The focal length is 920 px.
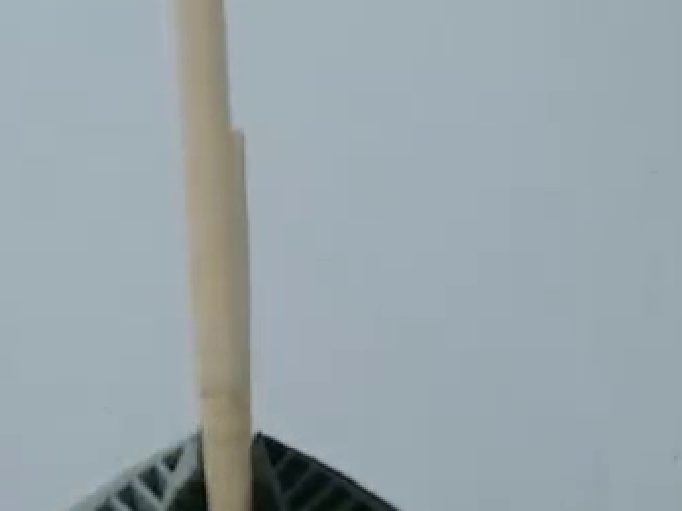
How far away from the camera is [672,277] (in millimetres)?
260

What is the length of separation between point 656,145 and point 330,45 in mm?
92

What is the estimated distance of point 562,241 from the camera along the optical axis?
10.38 inches

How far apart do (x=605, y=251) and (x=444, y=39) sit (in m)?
0.074

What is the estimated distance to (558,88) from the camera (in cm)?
25.1

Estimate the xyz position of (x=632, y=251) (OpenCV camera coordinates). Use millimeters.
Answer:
(80, -1, 260)

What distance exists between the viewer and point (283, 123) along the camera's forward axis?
0.272 metres

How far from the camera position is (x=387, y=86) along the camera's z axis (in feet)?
0.862

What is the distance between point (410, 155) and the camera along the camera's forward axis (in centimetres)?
26.7

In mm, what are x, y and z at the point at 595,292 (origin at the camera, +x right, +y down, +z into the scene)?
(72, 11, 266)

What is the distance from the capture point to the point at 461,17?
253 mm

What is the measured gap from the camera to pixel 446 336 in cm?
28.2

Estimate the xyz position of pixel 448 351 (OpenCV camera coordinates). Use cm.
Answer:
(3.3, 2.9, 28.3)

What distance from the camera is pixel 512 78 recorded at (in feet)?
0.832
